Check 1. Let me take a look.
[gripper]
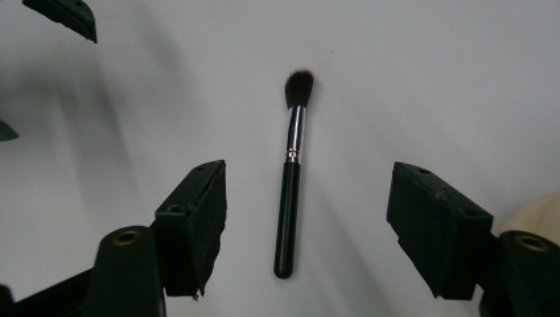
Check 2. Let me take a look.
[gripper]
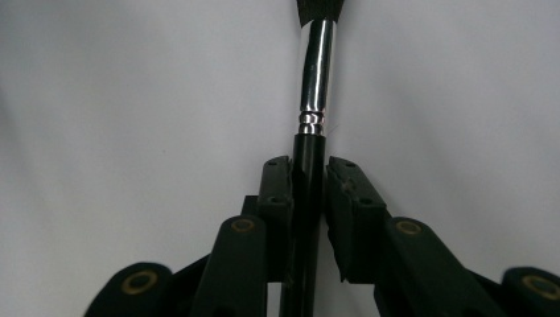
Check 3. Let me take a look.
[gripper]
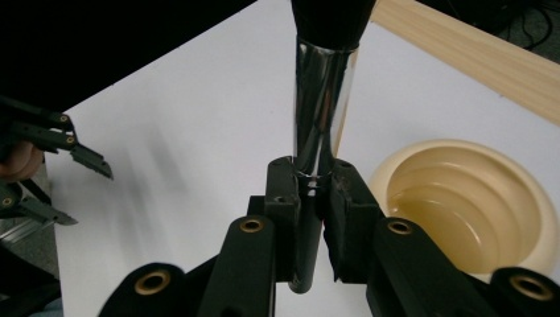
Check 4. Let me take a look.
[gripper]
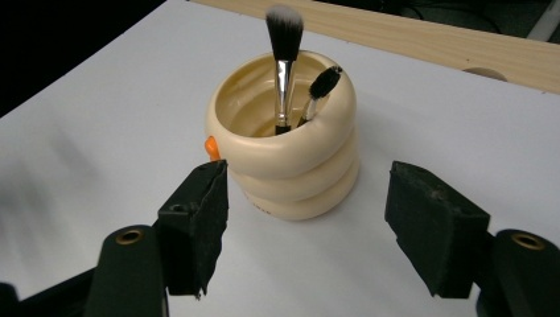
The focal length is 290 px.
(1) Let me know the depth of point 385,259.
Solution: 203 millimeters
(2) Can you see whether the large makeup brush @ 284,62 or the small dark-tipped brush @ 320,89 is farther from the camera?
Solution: the large makeup brush
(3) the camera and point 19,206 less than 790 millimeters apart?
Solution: yes
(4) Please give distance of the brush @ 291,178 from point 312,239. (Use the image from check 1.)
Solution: 42 millimeters
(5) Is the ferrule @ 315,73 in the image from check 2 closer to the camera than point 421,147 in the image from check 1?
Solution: yes
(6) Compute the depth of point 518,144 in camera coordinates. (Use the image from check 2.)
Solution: 112 millimeters
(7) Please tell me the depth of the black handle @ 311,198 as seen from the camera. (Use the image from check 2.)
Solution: 88 millimeters
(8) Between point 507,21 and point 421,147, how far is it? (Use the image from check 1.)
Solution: 151 millimeters
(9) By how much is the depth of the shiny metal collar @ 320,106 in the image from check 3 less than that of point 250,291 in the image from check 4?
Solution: 142 millimeters
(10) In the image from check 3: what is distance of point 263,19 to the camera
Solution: 477 millimeters
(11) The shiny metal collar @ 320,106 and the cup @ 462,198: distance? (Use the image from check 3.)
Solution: 207 millimeters
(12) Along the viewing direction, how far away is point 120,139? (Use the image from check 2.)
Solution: 121 millimeters
